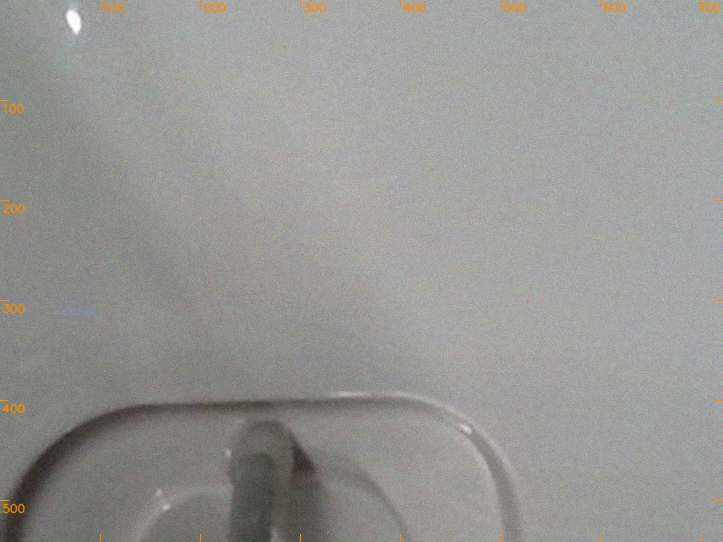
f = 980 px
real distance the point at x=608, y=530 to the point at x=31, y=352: 0.107 m.
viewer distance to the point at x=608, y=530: 0.176 m.
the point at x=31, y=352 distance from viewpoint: 0.159 m.
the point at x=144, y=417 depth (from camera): 0.165 m.
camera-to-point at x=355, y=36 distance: 0.164 m.
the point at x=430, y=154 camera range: 0.169 m.
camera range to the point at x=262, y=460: 0.160 m.
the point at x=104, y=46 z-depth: 0.157 m.
